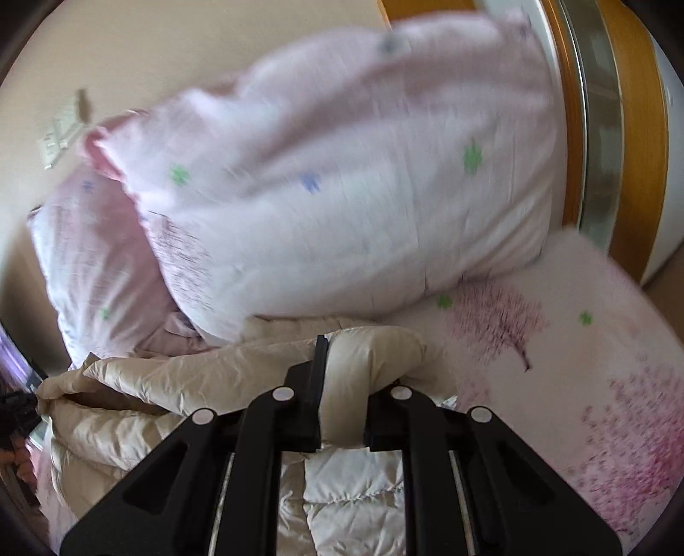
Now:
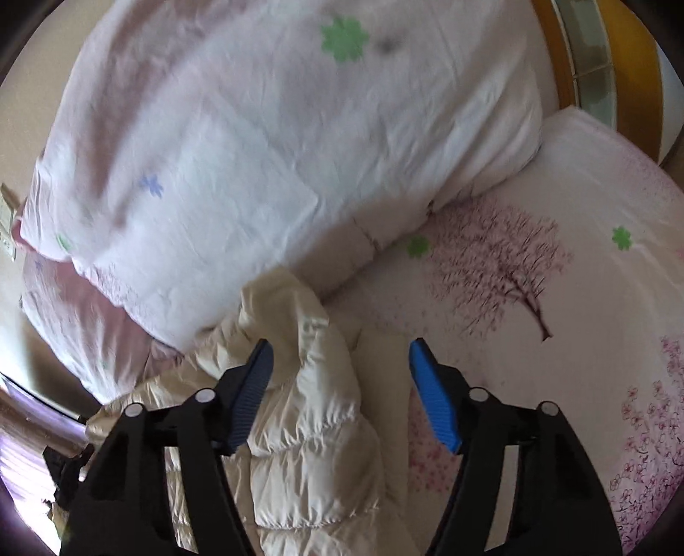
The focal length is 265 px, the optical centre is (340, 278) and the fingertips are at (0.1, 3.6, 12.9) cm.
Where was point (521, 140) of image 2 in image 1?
[530, 244]
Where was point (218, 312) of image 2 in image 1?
[286, 302]
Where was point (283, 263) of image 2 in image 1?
[368, 279]
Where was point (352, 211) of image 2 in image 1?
[428, 261]
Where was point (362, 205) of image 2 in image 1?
[434, 259]
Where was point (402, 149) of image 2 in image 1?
[469, 231]
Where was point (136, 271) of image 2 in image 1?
[228, 239]
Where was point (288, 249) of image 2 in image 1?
[380, 270]
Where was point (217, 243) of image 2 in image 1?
[333, 247]
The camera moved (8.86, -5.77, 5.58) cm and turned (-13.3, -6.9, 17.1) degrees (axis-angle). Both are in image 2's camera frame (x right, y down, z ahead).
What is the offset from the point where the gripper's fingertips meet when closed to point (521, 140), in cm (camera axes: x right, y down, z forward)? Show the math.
In image 1: (530, 244)
Lens distortion: too large to triangulate
Depth by eye ≈ 16.7 cm
Right of the camera ≈ 15.8 cm
Down from the camera ≈ -12.1 cm
From the fingertips = (right, down, depth) - fingertips = (15.8, -12.1, 16.7) - (0.1, 3.6, 12.9) = (15.7, -15.7, 3.8) cm
Is that point where the fingertips would close? no
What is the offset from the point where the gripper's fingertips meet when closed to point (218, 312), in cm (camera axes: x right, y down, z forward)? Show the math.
In image 1: (286, 302)
Lens distortion: too large to triangulate
Depth by eye ≈ 22.2 cm
Right of the camera ≈ -11.2 cm
Down from the camera ≈ 3.1 cm
From the fingertips = (right, down, depth) - fingertips = (-11.2, 3.1, 22.2) - (0.1, 3.6, 12.9) = (-11.3, -0.5, 9.3) cm
Is that point where the fingertips would close? no
